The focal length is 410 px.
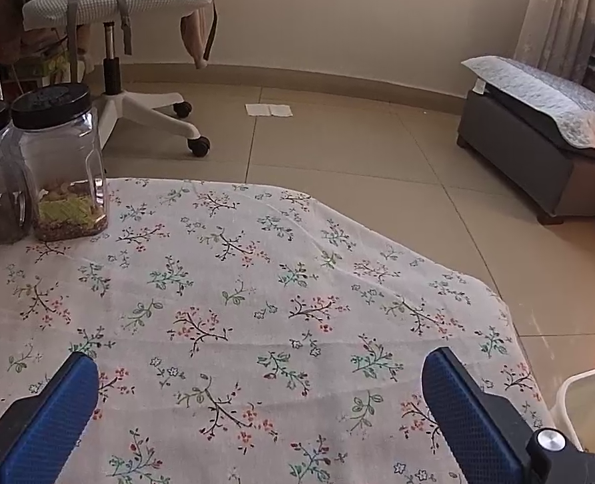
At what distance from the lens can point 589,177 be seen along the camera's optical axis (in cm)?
101.0

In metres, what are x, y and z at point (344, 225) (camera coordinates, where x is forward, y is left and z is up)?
(0.532, -0.061, 0.021)

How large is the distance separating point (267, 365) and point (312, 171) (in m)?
0.882

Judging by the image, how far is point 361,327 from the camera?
377 mm

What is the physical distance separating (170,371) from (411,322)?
0.749 feet

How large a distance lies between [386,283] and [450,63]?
5.373ft

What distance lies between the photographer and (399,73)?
5.658ft

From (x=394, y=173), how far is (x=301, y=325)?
0.937 meters

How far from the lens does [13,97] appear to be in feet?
4.302

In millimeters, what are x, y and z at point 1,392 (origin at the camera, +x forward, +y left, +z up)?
(260, 244, -127)

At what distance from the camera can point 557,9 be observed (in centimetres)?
123.5

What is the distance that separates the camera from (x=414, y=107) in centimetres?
178.4

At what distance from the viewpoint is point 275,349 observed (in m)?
0.347

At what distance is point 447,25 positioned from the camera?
1568mm

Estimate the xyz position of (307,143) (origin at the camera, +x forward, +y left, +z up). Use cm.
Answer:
(130.6, -3.6, 31.9)

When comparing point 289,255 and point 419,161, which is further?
point 419,161

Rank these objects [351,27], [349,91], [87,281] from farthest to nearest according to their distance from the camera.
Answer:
[349,91]
[351,27]
[87,281]

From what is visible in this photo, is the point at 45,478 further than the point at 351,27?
No

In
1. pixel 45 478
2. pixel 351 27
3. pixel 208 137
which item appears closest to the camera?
pixel 45 478

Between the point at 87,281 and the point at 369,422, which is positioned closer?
the point at 369,422

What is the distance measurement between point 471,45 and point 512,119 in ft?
2.242

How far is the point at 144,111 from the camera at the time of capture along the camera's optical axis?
1103 millimetres

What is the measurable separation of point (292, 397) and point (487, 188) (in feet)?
3.792
